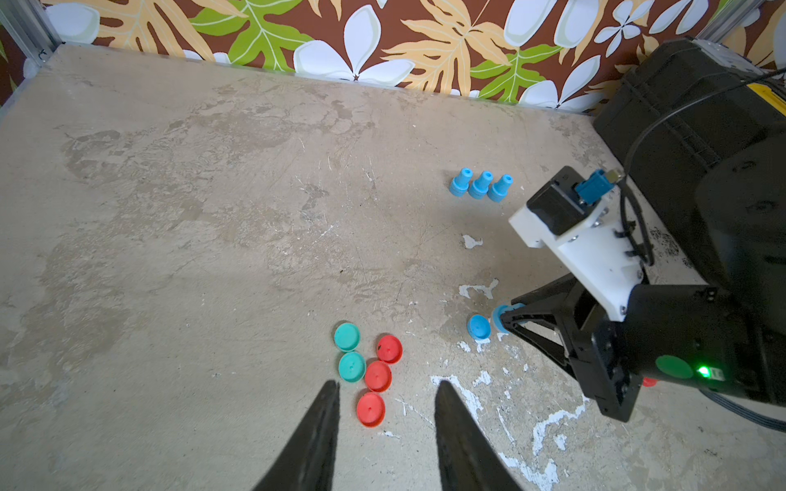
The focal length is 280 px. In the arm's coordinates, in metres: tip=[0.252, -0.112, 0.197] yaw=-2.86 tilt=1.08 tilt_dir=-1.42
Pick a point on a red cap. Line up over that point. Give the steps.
Red cap: pixel (369, 404)
Spot straight below the gripper: (340, 424)
Gap right in the image ≈ 0.025 m
Gap up in the image ≈ 0.015 m
Image right, in the arm's axes = (cos(yaw), sin(yaw)) = (cos(-2.86), sin(-2.86)) = (-0.961, -0.278)
Image up, in the arm's axes = (-sin(yaw), cos(yaw)) = (0.278, -0.961)
Move = gap right × image right + gap up × image up = 0.025 × (-0.961, -0.278) + 0.015 × (0.278, -0.961) = (-0.020, -0.021) m
Target = tip + move = (0.252, -0.112) + (-0.020, -0.021) = (0.232, -0.133) m
Length of the move = √((-0.020)² + (-0.021)²) = 0.029 m
Lined up already (within 0.02 m)? 0.029 ≥ 0.02, so no
